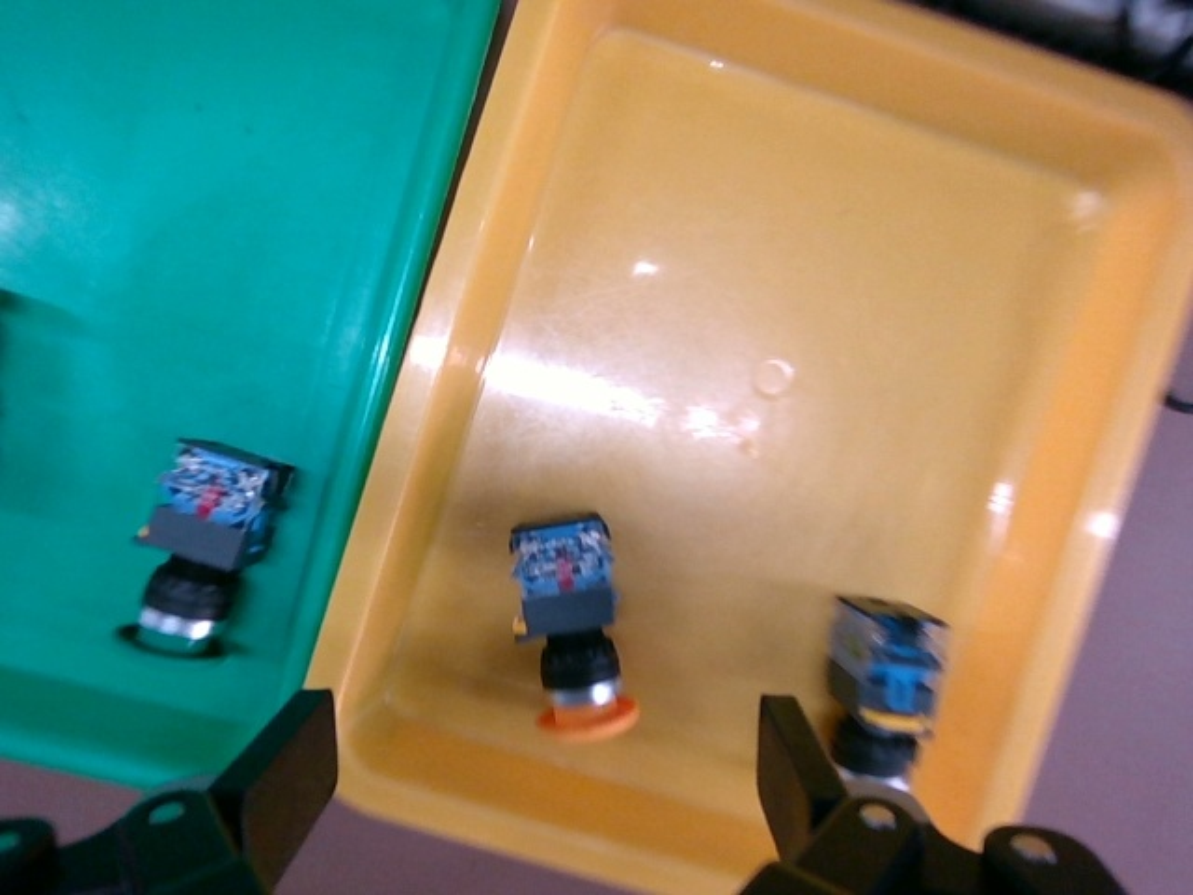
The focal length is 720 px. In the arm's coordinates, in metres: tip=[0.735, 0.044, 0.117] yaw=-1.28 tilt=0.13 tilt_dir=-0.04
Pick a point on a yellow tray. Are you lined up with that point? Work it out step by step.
Yellow tray: pixel (809, 288)
Where the gripper would land: (557, 623)
Error right in the image ≈ 0.102 m
Error up in the image ≈ 0.124 m
Image right, in the arm's axes = (cos(yaw), sin(yaw)) = (cos(-1.28), sin(-1.28)) = (0.287, -0.958)
Image up, in the arm's axes = (-sin(yaw), cos(yaw)) = (0.958, 0.287)
Move = error right × image right + error up × image up = 0.102 × (0.287, -0.958) + 0.124 × (0.958, 0.287) = (0.148, -0.062) m
New position = tip + move = (0.735, 0.044) + (0.148, -0.062) = (0.883, -0.018) m
Distance to move = √(0.148² + (-0.062)²) = 0.160 m
Lined up (within 0.02 m)? 0.160 ≥ 0.02, so no
